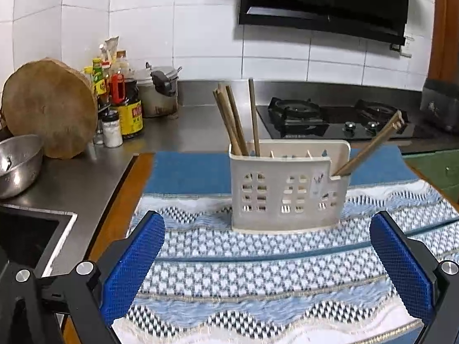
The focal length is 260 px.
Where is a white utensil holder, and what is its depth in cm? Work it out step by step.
Pixel: (289, 187)
Endpoints: (230, 185), (348, 187)
Size in pixels = √((348 - 230)² + (187 - 185)²) = 118 px
Real size ≈ 18.8 cm
Depth = focal length · real size / size in pixels = 260 · 18.8 / 118 = 41.4 cm
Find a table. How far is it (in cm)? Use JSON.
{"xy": [114, 205], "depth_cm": 45.3}
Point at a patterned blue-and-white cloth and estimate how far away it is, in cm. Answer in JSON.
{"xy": [264, 271], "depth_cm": 33.9}
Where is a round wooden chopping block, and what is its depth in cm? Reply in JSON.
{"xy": [50, 106], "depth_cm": 53.3}
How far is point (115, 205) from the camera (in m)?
0.45
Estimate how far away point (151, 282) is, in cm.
29.5
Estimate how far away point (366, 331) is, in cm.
24.0
